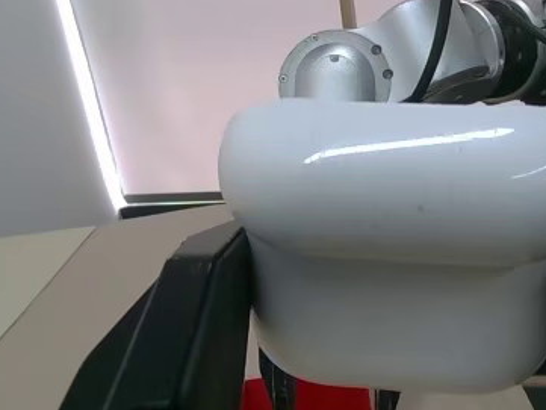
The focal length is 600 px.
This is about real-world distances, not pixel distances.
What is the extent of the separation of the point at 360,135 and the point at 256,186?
0.02 meters

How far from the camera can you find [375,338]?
0.305 ft

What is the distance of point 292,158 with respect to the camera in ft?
0.26

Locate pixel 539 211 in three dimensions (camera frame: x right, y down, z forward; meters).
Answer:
(0.033, 0.001, 0.072)

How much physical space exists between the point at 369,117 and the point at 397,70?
8.45 inches

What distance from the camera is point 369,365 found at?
0.09m

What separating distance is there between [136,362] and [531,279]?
5.6 centimetres

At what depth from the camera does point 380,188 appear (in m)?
0.08

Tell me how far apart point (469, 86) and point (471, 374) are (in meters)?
0.24

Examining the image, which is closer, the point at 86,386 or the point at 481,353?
the point at 86,386

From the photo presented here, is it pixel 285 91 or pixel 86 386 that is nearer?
pixel 86 386

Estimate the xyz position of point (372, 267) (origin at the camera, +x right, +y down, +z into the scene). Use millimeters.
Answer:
(15, 9, 89)

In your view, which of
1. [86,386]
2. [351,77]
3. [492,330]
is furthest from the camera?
[351,77]

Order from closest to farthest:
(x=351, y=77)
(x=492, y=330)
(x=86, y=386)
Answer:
1. (x=86, y=386)
2. (x=492, y=330)
3. (x=351, y=77)

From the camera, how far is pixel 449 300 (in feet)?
0.29

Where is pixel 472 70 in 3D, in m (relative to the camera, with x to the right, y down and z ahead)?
(0.102, -0.069, 0.295)

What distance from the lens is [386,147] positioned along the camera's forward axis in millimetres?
78

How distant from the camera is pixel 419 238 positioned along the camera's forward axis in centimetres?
7.8

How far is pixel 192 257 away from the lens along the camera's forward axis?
8.6cm

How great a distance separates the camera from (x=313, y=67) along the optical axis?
283 mm

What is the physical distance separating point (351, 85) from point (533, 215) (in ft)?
0.70

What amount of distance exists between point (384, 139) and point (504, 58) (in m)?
0.26
